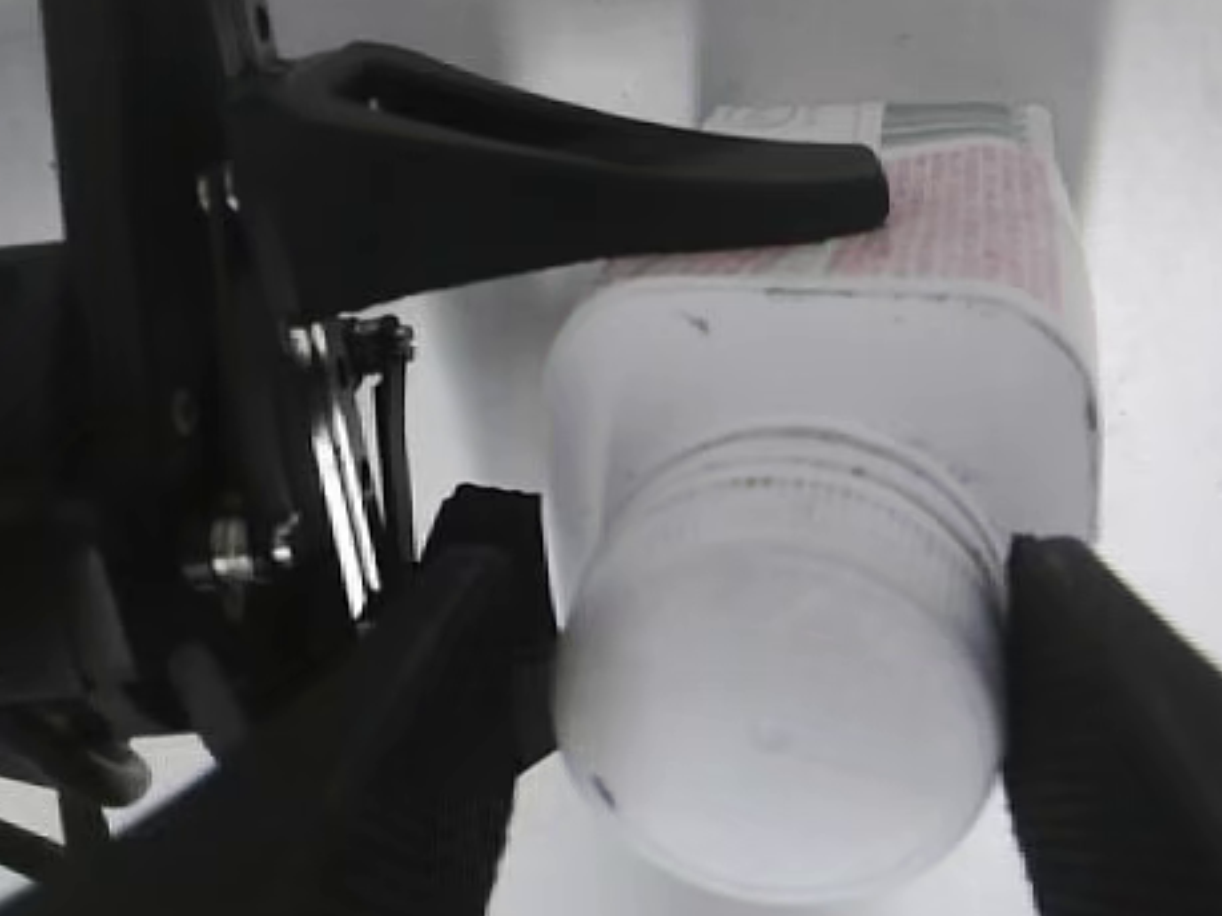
Can you tell whether the cap is broader than 2 inches?
no
What's the depth to the cap (inches)? A rough figure will do.
4 inches
